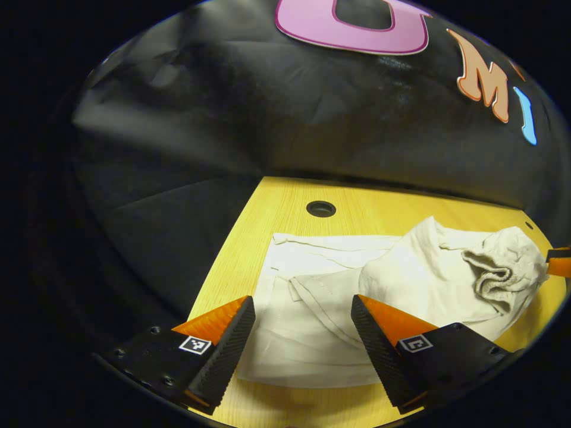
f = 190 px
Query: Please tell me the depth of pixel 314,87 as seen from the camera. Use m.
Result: From the viewpoint of this photo, pixel 314,87 is 0.257 metres away.
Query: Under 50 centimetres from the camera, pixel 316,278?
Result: yes
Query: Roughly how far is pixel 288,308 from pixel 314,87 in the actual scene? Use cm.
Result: The estimated distance from pixel 314,87 to pixel 288,308 is 37.3 centimetres.
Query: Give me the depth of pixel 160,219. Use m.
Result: In camera coordinates, pixel 160,219 has a depth of 0.381 metres.
